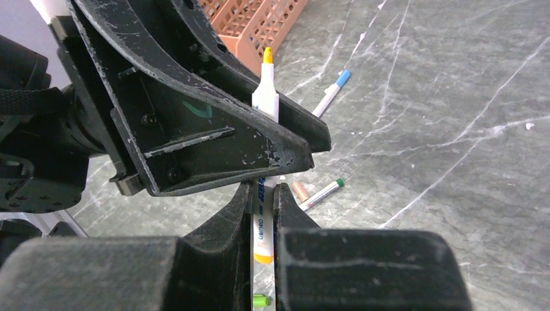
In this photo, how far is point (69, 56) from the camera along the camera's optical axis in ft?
0.42

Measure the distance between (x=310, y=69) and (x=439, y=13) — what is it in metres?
0.22

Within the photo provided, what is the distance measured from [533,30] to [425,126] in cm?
20.6

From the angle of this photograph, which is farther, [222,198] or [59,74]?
[59,74]

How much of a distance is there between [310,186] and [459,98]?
23.7 centimetres

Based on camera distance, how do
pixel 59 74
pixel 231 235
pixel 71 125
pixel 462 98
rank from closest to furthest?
pixel 231 235
pixel 71 125
pixel 462 98
pixel 59 74

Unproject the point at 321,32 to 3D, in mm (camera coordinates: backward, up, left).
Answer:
(-521, 227, -77)

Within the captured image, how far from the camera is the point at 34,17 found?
532mm

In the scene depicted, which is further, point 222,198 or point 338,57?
point 338,57

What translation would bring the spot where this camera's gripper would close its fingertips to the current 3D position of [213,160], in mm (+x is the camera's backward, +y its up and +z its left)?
(7, 16, 28)

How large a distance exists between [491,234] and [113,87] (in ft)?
1.22

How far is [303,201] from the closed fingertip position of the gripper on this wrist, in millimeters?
243

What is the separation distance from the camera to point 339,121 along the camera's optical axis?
427 mm

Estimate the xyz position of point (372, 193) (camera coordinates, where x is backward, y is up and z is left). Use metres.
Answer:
(-0.365, -0.051, -0.120)

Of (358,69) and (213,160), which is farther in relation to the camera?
(358,69)

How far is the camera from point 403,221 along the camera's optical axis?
1.110ft

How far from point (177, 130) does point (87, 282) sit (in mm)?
120

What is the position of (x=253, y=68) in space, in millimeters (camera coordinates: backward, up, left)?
(-502, 153, 47)

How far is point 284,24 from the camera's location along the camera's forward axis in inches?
21.14

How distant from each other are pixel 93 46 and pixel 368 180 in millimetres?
331

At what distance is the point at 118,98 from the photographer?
13.0cm

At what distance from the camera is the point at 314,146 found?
0.449 ft

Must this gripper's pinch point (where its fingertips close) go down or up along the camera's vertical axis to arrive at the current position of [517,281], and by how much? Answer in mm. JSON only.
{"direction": "down", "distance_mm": 109}

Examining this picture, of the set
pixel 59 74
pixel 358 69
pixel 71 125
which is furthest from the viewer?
pixel 59 74

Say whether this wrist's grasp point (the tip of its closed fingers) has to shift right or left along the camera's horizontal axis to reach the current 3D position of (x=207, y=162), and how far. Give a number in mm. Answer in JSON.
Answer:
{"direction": "left", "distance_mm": 31}

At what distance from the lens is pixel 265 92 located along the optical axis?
12.6cm

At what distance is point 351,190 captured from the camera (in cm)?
37.6
